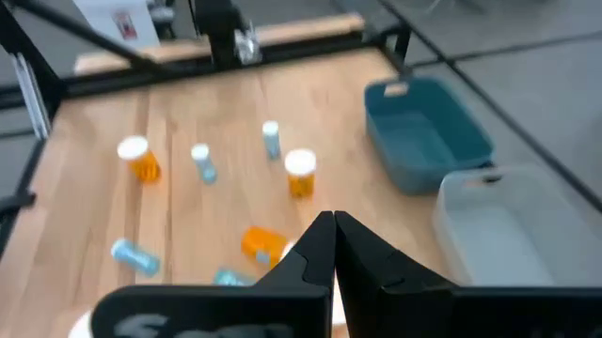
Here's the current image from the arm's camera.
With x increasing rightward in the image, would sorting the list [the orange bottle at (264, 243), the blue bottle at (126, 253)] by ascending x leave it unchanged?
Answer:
No.
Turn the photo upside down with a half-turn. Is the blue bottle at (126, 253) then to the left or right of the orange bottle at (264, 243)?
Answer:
Right.
